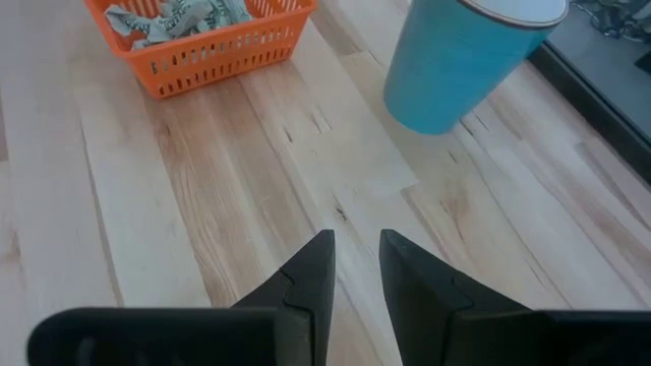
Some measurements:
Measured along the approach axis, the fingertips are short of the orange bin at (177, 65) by 15.3 cm.
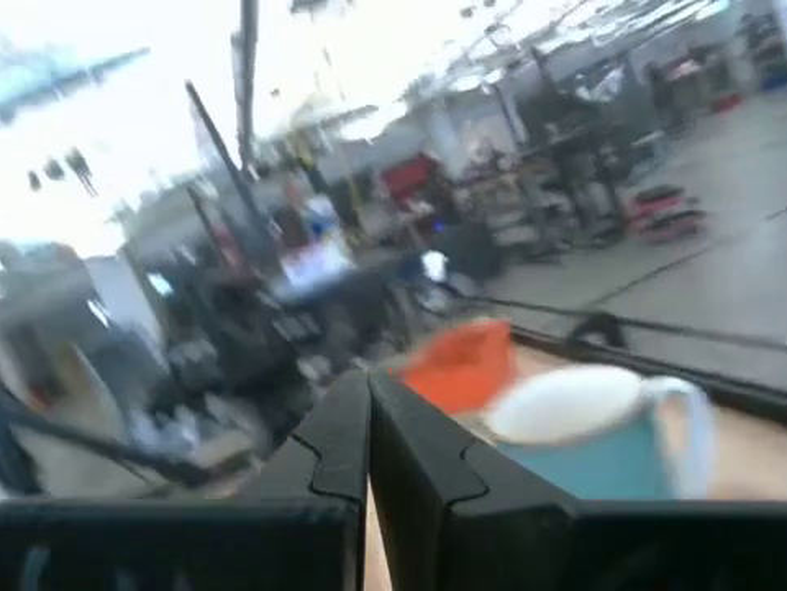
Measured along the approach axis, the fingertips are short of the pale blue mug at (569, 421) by 15.8 cm.
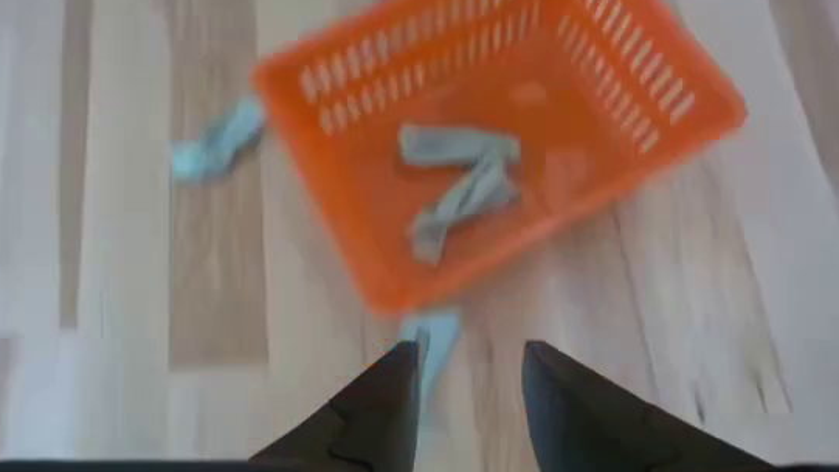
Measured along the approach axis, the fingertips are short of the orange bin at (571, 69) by 16.6 cm.
